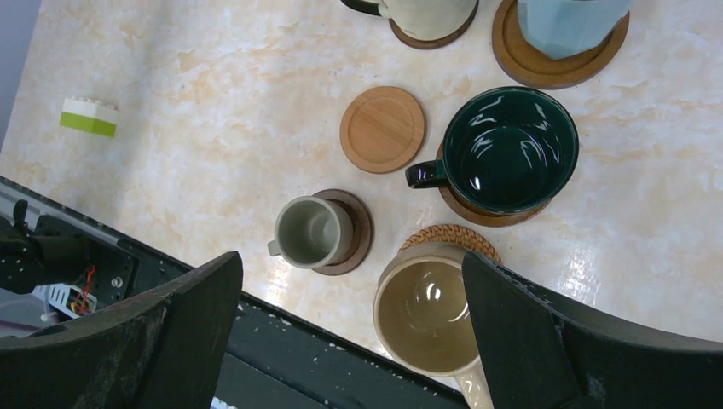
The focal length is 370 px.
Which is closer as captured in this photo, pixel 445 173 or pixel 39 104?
pixel 445 173

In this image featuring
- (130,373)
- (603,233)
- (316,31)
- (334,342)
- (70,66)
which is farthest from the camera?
(70,66)

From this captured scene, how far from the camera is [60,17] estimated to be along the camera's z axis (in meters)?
0.558

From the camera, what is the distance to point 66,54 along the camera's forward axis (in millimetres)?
548

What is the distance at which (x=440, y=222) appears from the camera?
1.170 feet

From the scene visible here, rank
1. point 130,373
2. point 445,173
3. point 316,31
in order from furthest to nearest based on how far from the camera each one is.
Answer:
point 316,31
point 445,173
point 130,373

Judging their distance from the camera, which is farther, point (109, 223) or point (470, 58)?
point (109, 223)

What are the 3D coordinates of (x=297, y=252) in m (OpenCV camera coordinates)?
(-0.062, 0.043, 0.352)

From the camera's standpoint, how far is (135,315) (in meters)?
0.080

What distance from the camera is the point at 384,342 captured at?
26.7 cm

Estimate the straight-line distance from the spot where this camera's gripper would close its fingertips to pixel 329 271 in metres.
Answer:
0.241

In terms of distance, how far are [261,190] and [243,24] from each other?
0.682ft

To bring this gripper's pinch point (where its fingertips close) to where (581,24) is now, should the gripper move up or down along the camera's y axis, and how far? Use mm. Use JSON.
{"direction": "up", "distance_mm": 146}

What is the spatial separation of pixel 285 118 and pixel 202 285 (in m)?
0.337

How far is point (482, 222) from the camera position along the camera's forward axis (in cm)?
33.7

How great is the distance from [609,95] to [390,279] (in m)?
0.249

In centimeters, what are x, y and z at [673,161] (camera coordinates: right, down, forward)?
(25.6, -3.7, 29.9)

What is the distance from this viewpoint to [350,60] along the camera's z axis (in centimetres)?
39.8

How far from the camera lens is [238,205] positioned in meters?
0.433

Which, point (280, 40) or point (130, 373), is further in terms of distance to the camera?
point (280, 40)

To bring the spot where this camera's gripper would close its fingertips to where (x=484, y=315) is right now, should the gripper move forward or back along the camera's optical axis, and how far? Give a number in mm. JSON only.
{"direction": "back", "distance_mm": 26}

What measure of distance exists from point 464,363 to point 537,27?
0.829 ft

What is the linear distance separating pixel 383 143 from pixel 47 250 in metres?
0.426

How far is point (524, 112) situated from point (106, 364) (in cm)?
28.6

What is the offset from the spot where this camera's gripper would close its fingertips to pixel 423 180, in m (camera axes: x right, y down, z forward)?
(0.051, -0.041, 0.135)

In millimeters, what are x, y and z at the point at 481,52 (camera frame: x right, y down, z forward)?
(115, -150, 354)

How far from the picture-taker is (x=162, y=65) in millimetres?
486
